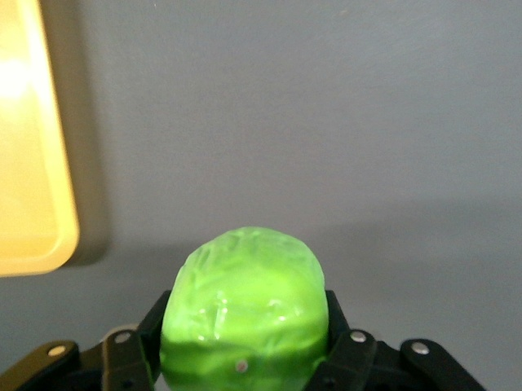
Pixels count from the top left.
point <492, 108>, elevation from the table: 0.000 m.
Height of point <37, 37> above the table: 0.027 m.
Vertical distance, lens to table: 0.285 m.
